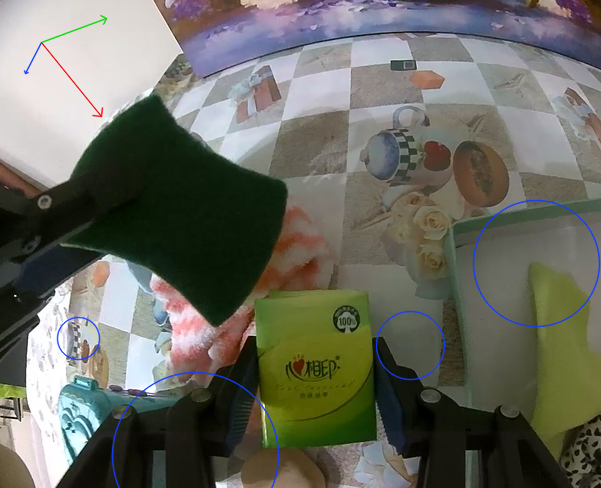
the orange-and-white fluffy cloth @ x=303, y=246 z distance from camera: 13.6 cm
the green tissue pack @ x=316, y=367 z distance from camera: 9.5 cm
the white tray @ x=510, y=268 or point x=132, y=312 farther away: point x=132, y=312
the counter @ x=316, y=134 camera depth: 20.6 cm
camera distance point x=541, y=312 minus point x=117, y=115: -37.1 cm
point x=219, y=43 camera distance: 28.5 cm
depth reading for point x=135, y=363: 19.2 cm
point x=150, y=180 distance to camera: 9.5 cm
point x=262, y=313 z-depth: 10.4 cm
